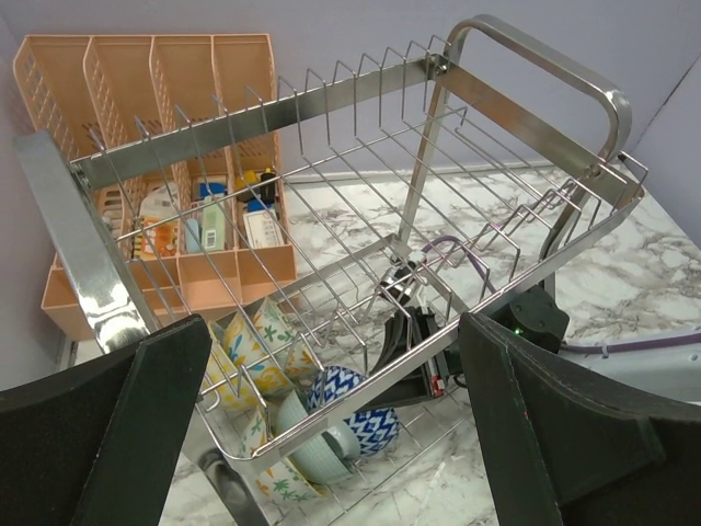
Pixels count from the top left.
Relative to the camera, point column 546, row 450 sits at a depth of 3 inches.
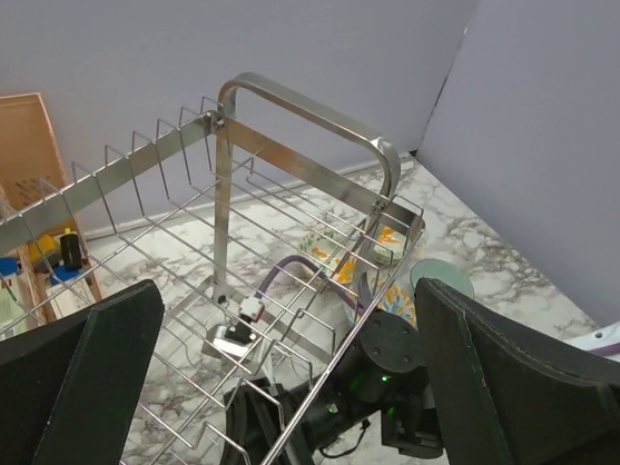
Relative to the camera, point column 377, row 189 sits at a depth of 40 inches.
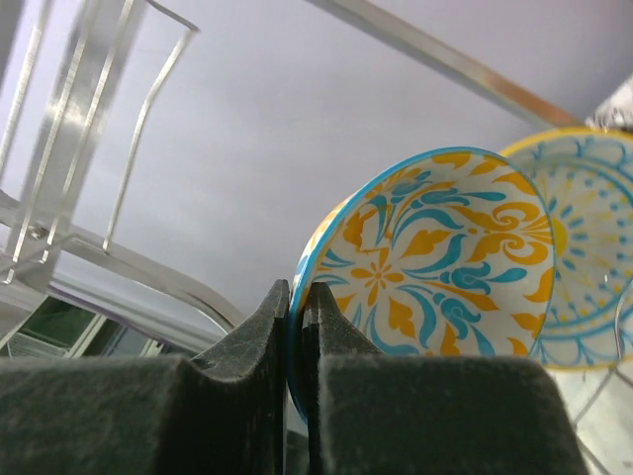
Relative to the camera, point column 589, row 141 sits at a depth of 7 inches.
